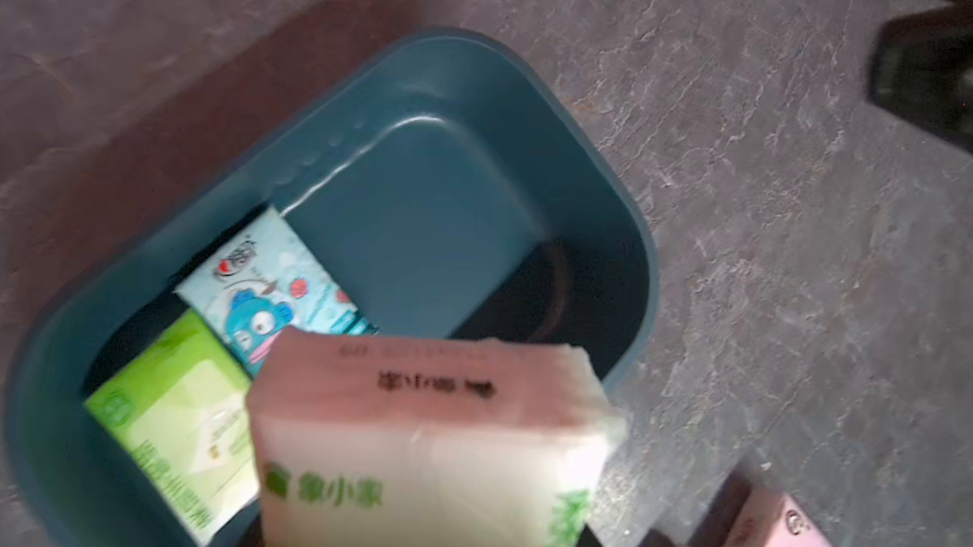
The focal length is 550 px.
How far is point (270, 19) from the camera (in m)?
0.293
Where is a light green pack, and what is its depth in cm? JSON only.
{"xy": [170, 405], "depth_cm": 21.9}
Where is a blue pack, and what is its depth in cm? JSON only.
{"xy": [261, 286], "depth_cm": 23.7}
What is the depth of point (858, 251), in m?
0.355
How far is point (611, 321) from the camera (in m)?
0.255
